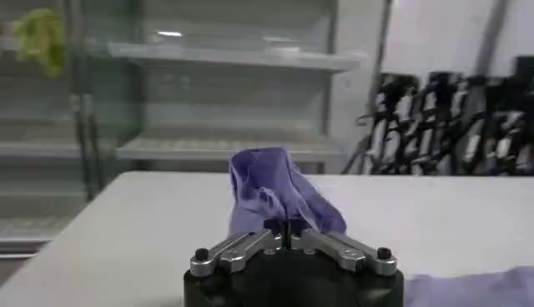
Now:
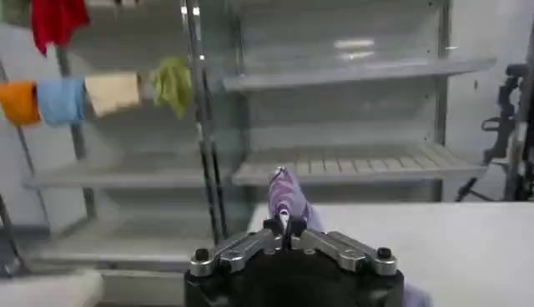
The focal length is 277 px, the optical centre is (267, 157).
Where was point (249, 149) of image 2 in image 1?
[143, 124]
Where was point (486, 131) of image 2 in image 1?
[357, 126]
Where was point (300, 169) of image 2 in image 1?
[193, 146]
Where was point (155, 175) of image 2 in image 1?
[21, 143]
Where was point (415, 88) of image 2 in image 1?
[306, 81]
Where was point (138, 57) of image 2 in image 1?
[4, 2]
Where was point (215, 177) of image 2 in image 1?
[93, 149]
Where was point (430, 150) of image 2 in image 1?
[316, 138]
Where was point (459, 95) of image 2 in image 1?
[341, 92]
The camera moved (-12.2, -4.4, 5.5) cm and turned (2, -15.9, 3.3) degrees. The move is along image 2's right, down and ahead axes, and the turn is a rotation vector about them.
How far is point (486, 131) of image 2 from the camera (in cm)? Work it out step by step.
Match in image 1: (357, 126)
Lens distortion: small
With the camera's turn undone = (357, 126) rotated by (-2, 15.9, -3.3) degrees = (450, 124)
Shift in x = 450 - 486 = -36 px
Pixels from centre = 450 - 267 = 183 px
Depth = (focal length · move right - pixels from centre · move ahead) / shift = (277 · (-12.2) - 183 · 5.5) / (-36) = (-3379.4 - 1006.5) / (-36) = -4385.9 / (-36) = 121.8 cm
